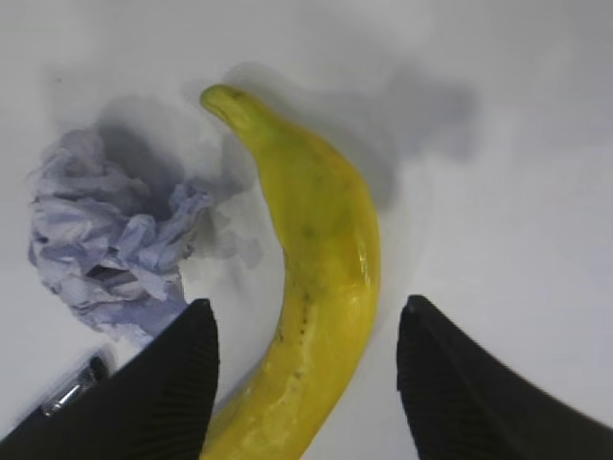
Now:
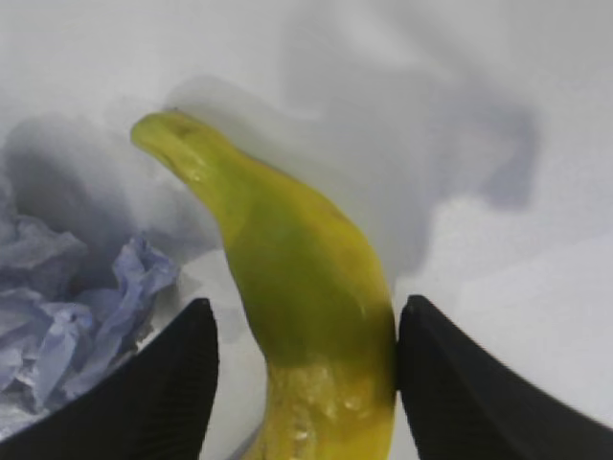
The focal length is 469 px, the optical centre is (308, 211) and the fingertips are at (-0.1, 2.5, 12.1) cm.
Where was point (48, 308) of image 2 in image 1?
[125, 218]
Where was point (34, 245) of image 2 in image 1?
[117, 178]
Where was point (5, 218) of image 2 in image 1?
[98, 160]
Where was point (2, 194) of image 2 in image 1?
[96, 144]
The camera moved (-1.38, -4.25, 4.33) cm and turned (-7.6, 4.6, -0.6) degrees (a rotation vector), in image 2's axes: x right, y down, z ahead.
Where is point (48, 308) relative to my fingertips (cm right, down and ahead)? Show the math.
Same point in image 1: (125, 218)
Lens distortion: small
Without the rotation = (125, 218) rotated by (7.6, -4.6, 0.6) degrees = (79, 152)
Parallax in y = 152 - 308 = -156 px
Pixels from centre = 152 - 211 = -59 px
Depth = (focal length × move down - pixels from centre × move ahead) / parallax = (469 × (-4.25) - (-59) × 4.33) / (-156) = (-1993.25 - (-255.47)) / (-156) = -1737.78 / (-156) = 11.1 cm
Right of the camera = (x - centre x) × depth / focal length = (48 - 308) × 11.1 / 469 = -6.2 cm
Down from the camera = (y - centre y) × depth / focal length = (308 - 211) × 11.1 / 469 = 2.3 cm
From the fingertips = (right, down, depth) - fingertips = (-6.2, 2.3, 11.1) - (-0.1, 2.5, 12.1) = (-6.1, -0.2, -1.0) cm
Is that point where the fingertips would close? no
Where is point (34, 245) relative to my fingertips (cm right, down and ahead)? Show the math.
Same point in image 1: (117, 178)
Lens distortion: small
Without the rotation = (117, 178) rotated by (7.6, -4.6, 0.6) degrees = (68, 110)
Parallax in y = 110 - 245 = -135 px
Pixels from centre = 110 - 211 = -101 px
Depth = (focal length × move down - pixels from centre × move ahead) / parallax = (469 × (-4.25) - (-101) × 4.33) / (-135) = (-1993.25 - (-437.33)) / (-135) = -1555.92 / (-135) = 11.5 cm
Right of the camera = (x - centre x) × depth / focal length = (34 - 308) × 11.5 / 469 = -6.7 cm
Down from the camera = (y - centre y) × depth / focal length = (245 - 211) × 11.5 / 469 = 0.8 cm
From the fingertips = (right, down, depth) - fingertips = (-6.7, 0.8, 11.5) - (-0.1, 2.5, 12.1) = (-6.6, -1.7, -0.6) cm
Is that point where the fingertips would close? no
